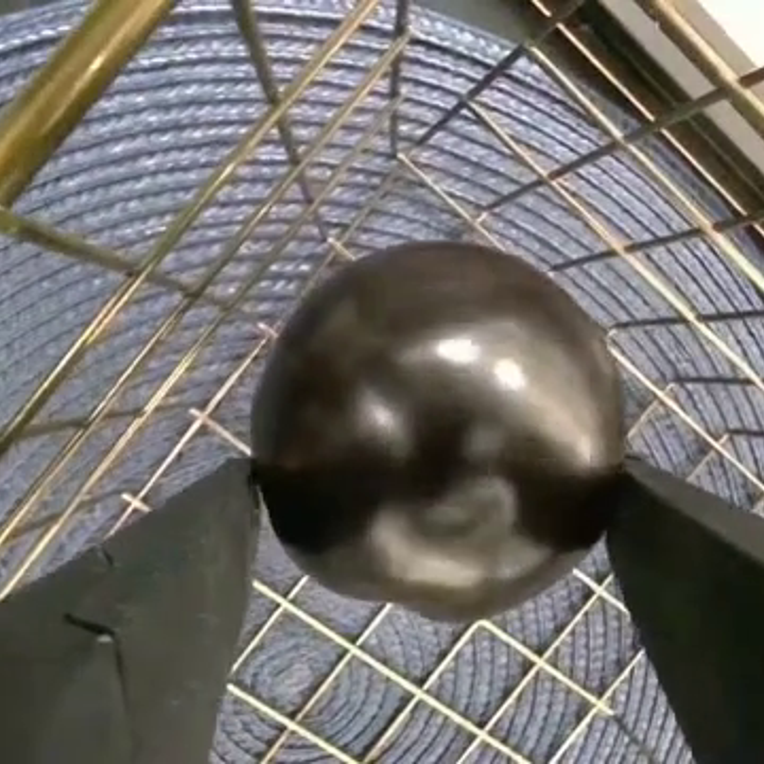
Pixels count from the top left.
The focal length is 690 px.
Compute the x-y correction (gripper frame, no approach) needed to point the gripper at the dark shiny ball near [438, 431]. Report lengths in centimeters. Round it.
left: 0 cm; up: 2 cm
